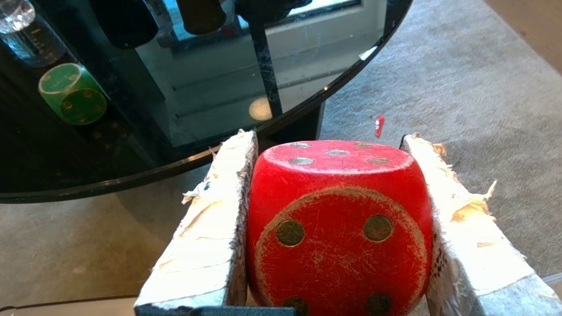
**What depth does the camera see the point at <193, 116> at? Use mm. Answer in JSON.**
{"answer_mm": 392}

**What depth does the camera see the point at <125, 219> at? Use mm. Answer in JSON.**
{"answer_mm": 841}

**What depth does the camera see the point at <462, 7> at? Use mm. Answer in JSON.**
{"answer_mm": 1091}

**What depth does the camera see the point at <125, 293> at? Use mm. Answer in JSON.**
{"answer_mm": 740}

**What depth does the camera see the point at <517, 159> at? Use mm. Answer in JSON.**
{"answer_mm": 771}

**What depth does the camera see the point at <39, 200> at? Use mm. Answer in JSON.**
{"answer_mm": 363}

